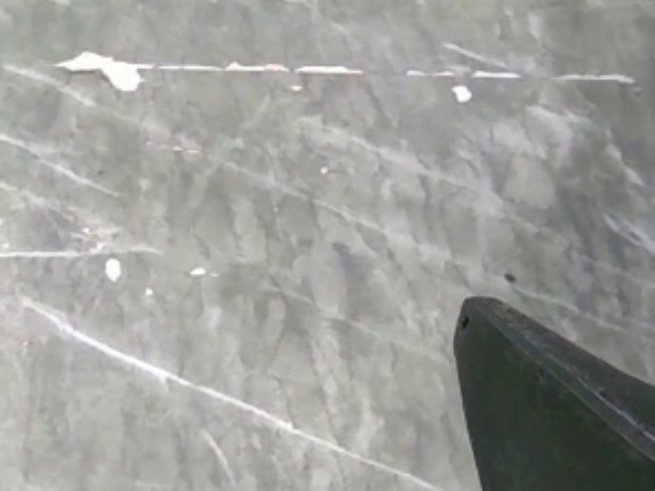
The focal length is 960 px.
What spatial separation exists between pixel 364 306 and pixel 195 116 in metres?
0.095

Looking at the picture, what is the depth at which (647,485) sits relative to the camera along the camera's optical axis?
9.0 centimetres

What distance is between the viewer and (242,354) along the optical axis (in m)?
0.313

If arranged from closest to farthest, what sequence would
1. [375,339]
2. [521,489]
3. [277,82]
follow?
1. [521,489]
2. [375,339]
3. [277,82]

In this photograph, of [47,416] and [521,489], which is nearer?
[521,489]

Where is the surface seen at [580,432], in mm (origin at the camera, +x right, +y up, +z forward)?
(26, -19, 104)

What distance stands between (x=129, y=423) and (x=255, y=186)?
93mm

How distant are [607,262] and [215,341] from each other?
133mm

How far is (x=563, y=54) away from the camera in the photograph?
370mm

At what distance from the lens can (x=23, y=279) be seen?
0.319 meters

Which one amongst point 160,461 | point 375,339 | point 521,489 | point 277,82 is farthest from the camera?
point 277,82

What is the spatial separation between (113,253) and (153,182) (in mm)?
30

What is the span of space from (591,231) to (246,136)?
0.123 meters

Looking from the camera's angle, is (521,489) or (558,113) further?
(558,113)

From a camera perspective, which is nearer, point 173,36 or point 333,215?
point 333,215

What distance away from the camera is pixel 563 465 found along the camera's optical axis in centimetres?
11.0

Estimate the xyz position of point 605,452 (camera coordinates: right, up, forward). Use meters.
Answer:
(0.027, -0.020, 0.098)

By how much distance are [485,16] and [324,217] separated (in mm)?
108

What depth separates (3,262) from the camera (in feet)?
1.053

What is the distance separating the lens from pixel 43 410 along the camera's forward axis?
300mm

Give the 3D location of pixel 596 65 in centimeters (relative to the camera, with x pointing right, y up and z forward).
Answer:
(9.8, 6.7, 36.8)

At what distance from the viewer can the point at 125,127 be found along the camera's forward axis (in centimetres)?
34.7

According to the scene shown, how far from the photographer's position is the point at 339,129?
0.351 m
